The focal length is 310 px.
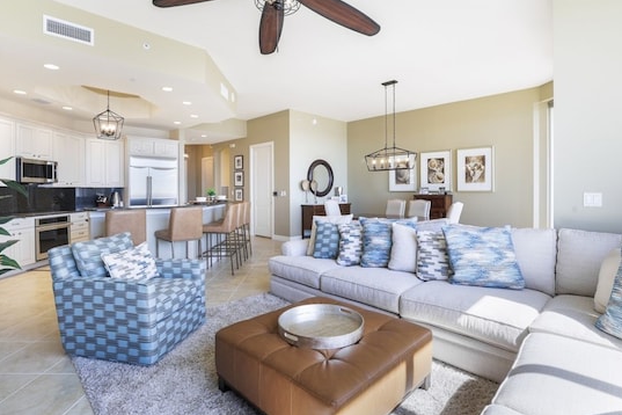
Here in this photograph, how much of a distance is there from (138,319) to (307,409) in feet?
4.62

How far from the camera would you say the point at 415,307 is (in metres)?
2.21

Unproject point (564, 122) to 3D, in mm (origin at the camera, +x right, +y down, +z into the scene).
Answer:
(1997, -675, 2389)

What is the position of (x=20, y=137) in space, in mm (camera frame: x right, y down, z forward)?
(-4257, -1038, 4509)

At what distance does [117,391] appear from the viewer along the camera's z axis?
1918 mm

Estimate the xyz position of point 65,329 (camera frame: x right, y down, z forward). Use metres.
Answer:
(-1.76, 0.87, 2.28)

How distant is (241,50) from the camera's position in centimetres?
370

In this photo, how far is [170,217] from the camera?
4.02 m

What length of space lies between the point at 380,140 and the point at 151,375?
21.2 ft

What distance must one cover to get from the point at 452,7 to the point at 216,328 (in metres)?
3.64

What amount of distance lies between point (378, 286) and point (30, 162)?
17.6 feet

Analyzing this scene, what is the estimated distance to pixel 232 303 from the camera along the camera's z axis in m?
3.31

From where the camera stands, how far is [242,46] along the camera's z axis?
142 inches

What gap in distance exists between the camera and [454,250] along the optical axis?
2.41 metres

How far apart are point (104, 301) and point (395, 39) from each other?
3.75 metres

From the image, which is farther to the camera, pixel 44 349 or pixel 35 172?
pixel 35 172

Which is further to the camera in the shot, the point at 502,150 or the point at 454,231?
the point at 502,150

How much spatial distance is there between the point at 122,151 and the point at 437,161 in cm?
650

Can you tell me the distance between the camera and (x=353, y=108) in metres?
6.62

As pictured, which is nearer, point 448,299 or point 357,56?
point 448,299

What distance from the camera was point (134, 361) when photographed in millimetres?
2185

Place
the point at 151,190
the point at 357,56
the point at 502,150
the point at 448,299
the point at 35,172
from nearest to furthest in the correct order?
the point at 448,299 < the point at 357,56 < the point at 35,172 < the point at 502,150 < the point at 151,190

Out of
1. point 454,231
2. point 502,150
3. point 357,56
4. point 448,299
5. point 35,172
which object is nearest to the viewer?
point 448,299
